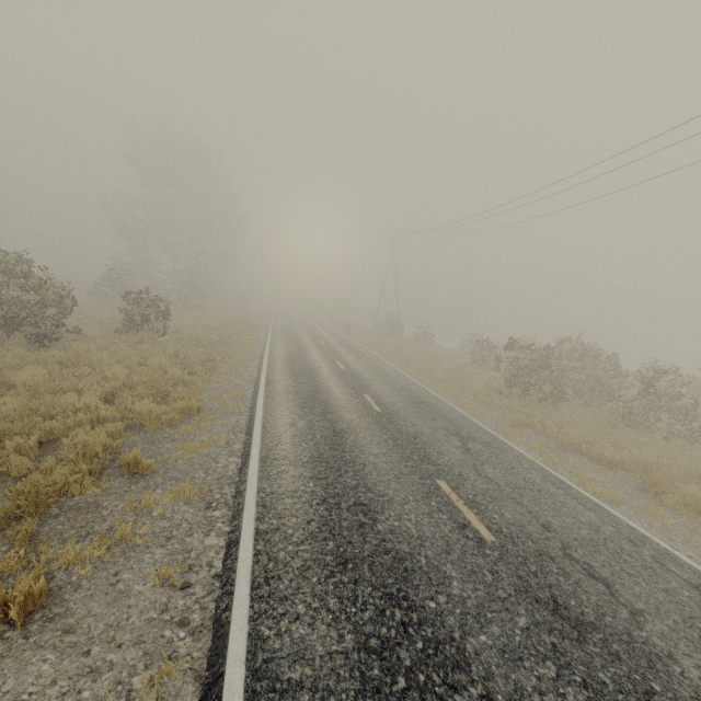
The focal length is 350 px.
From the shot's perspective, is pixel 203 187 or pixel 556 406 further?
pixel 203 187

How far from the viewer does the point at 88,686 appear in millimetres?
2965

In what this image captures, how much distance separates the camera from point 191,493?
5.73m

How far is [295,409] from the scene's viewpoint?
33.1 feet

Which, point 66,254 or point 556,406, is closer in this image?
point 556,406

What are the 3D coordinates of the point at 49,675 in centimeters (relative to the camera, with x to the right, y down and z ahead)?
(-257, 278, 300)

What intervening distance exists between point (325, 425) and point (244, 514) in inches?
158

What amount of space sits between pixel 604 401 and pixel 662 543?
13.1 m

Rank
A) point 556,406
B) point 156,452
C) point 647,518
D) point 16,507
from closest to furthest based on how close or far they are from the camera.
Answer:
1. point 16,507
2. point 156,452
3. point 647,518
4. point 556,406

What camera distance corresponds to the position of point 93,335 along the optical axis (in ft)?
50.1

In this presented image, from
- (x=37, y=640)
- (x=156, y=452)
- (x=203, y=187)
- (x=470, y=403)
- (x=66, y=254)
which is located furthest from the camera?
(x=66, y=254)

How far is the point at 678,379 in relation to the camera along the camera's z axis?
1427 cm

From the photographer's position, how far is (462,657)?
11.4 ft

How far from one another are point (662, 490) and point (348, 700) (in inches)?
372

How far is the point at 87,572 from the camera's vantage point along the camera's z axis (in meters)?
3.95

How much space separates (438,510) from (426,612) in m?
2.14

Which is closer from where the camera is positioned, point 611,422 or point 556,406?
point 611,422

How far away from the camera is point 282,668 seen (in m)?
3.18

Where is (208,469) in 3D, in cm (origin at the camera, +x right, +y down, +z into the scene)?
(-267, 224, 661)

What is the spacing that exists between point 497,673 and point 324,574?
6.53 ft

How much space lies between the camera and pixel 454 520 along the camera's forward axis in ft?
18.8

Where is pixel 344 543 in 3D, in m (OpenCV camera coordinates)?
(-0.08, 2.68, 4.86)
